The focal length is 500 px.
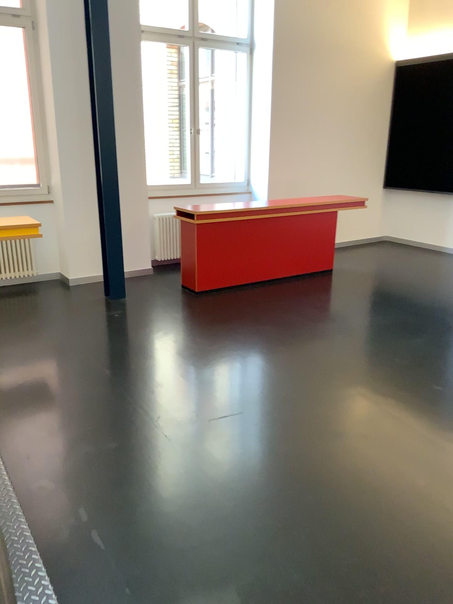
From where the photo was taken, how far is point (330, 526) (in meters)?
2.13

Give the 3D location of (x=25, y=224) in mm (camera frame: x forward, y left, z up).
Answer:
(4297, 1710, 610)

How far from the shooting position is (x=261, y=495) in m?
2.32

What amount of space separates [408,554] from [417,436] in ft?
2.94

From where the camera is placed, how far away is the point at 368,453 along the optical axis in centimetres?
264

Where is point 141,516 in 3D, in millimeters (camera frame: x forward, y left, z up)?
(2172, 364, -959)

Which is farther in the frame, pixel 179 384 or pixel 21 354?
pixel 21 354

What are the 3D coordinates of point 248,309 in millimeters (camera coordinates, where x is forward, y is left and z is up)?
(4887, -216, -134)

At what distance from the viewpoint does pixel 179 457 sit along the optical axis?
2584 millimetres

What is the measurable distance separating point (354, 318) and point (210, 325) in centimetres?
133

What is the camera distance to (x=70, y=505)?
222cm

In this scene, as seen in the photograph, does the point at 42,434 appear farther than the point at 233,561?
Yes

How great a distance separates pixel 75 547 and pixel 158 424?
948mm

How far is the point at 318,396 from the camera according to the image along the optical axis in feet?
10.6

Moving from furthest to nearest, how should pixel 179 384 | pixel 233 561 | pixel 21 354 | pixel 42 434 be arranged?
pixel 21 354 → pixel 179 384 → pixel 42 434 → pixel 233 561

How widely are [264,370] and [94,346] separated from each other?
53.8 inches

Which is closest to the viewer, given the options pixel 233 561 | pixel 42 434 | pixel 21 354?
pixel 233 561

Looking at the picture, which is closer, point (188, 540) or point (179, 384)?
point (188, 540)

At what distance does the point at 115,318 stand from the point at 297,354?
1.72m

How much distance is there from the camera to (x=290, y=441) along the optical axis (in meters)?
2.74

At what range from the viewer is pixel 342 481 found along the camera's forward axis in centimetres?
242

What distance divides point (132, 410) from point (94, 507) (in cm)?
85

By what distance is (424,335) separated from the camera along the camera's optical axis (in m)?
4.27
